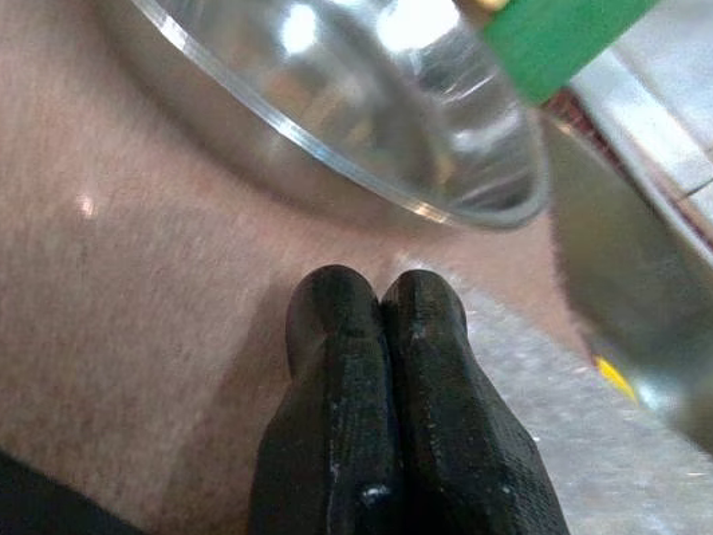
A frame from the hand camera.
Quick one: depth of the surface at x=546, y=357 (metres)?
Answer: about 0.145 metres
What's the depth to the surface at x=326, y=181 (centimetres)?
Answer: about 12.0 centimetres
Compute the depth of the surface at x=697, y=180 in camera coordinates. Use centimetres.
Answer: about 53.4 centimetres
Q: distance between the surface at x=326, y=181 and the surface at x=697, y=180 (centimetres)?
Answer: about 53.9 centimetres
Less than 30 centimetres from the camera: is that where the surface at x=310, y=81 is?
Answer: yes
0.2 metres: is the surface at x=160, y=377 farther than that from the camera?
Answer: no
